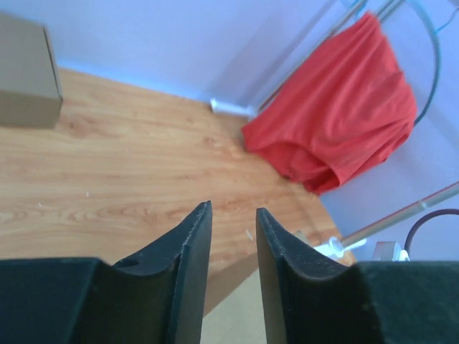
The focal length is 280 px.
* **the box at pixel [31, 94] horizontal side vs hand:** left
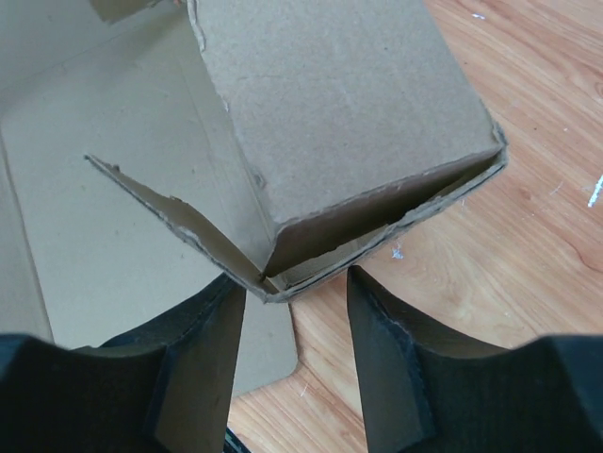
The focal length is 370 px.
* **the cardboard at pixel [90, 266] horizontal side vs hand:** left
